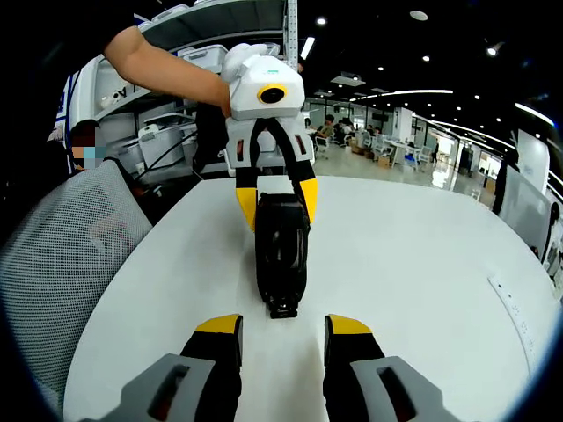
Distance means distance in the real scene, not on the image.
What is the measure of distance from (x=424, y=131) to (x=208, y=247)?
6.439 metres

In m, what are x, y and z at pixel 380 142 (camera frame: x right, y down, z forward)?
(2.448, -2.061, 3.985)

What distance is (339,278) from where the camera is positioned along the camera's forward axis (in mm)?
200

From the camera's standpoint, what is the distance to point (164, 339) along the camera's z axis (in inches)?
4.75

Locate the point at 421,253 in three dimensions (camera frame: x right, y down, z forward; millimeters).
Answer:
(208, 46, 224)

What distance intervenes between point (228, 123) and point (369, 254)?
0.244 metres

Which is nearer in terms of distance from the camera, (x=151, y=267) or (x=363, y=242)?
(x=151, y=267)

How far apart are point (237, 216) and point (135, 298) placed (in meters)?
0.219

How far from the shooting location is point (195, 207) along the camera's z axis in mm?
362

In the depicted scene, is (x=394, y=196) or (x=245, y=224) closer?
(x=245, y=224)

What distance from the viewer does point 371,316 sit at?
0.150 meters

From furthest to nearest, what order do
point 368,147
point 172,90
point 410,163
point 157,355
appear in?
1. point 368,147
2. point 410,163
3. point 172,90
4. point 157,355

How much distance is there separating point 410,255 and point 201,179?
43.33 inches

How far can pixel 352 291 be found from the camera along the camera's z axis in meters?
0.181

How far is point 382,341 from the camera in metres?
0.123

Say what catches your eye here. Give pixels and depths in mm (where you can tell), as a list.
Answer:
- mesh chair (80,255)
- tape measure (282,248): 149 mm

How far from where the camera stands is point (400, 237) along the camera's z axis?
263 mm

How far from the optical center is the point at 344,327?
8.5cm
